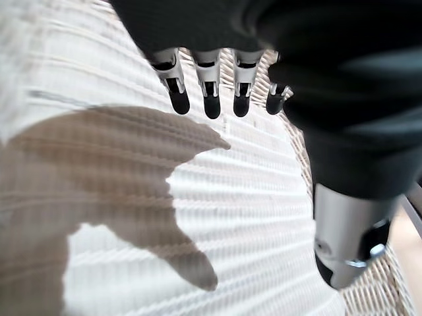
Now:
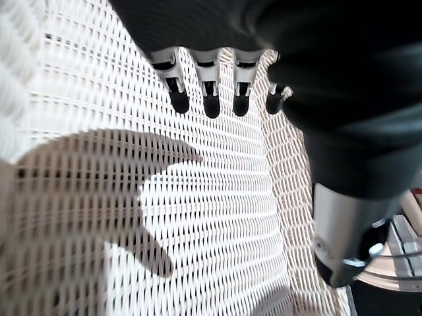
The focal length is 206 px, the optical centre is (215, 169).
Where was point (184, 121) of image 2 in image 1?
[228, 171]
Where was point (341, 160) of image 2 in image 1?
on the gripper
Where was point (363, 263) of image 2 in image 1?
on the gripper
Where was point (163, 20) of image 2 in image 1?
on the gripper
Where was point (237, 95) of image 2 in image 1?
on the gripper
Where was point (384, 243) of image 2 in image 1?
on the gripper
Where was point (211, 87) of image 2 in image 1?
on the gripper
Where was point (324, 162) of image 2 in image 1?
on the gripper
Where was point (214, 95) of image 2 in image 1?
on the gripper
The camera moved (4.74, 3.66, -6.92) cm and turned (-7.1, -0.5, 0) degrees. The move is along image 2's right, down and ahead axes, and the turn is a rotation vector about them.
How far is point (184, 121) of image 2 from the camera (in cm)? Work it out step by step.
Match in image 1: (228, 171)
Lens distortion: small
With the camera's turn undone = (228, 171) rotated by (7.1, 0.5, 0) degrees = (230, 145)
Disparity in x = 230 − 184 = 46 px
Pixels from centre = 230 − 215 = 15 px
Depth = (focal length × move right − pixels from centre × move ahead) / disparity = (206 × 4.74 − 15 × (-6.92)) / 46 = (976.44 − (-103.8)) / 46 = 1080.24 / 46 = 23.5 cm
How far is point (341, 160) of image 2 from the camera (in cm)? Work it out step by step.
Match in image 1: it moves with the camera, so can't triangulate
Depth by eye ≈ 5.7 cm
